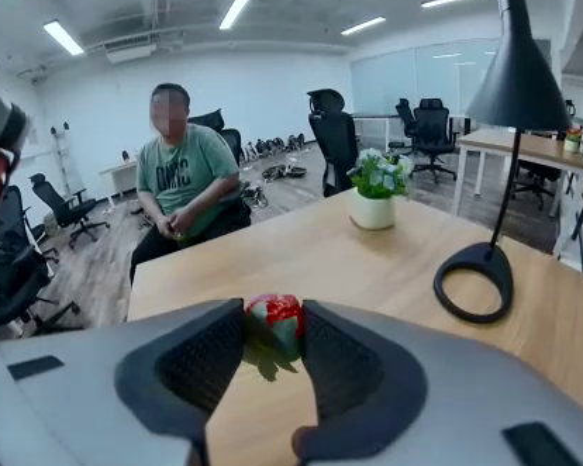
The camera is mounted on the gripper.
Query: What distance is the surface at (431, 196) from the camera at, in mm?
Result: I'd say 2215 mm.
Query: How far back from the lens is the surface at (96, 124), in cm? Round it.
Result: About 299 cm from the camera.
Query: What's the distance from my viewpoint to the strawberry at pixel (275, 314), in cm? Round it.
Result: It's 11 cm away.
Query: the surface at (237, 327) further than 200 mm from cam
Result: no
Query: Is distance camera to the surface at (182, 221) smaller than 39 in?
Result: yes
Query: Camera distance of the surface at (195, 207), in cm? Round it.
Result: It's 82 cm away.
